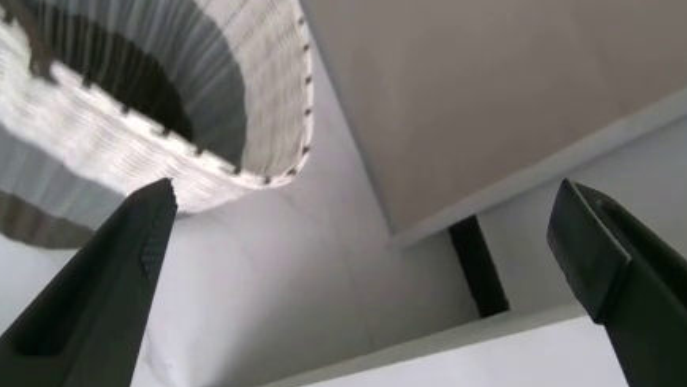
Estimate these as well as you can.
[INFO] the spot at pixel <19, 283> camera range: 70.2 centimetres
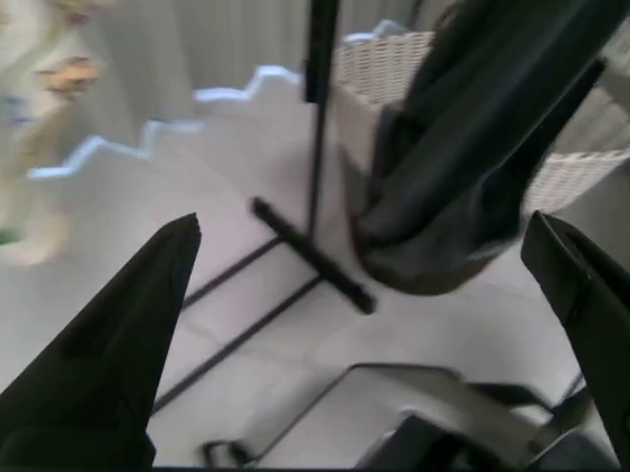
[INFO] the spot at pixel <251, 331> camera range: 87.7 centimetres
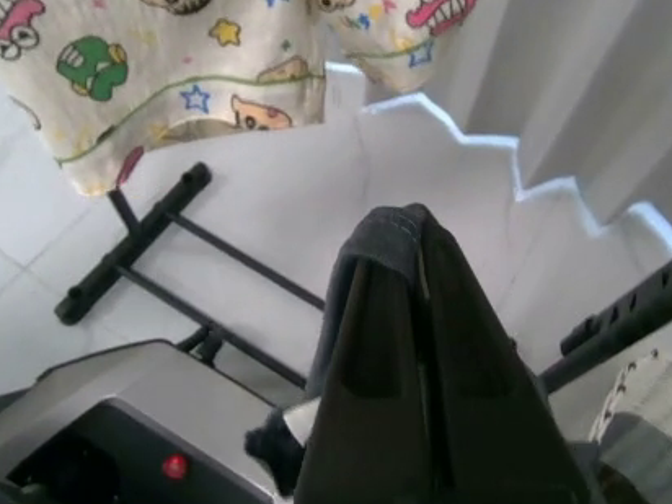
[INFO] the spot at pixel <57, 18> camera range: 36.2 centimetres
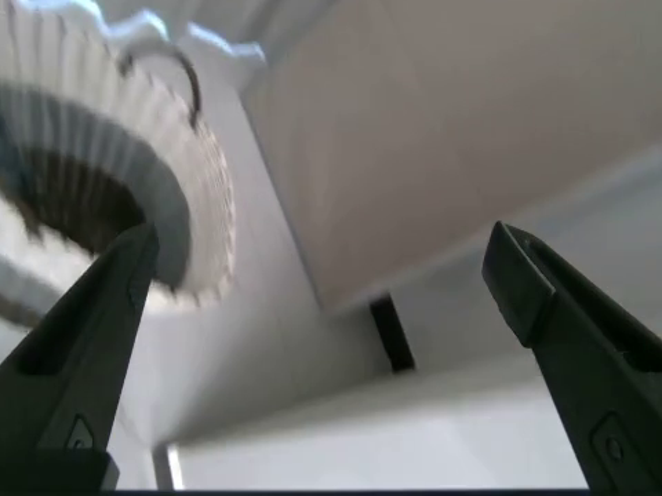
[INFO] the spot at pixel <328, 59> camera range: 123.7 centimetres
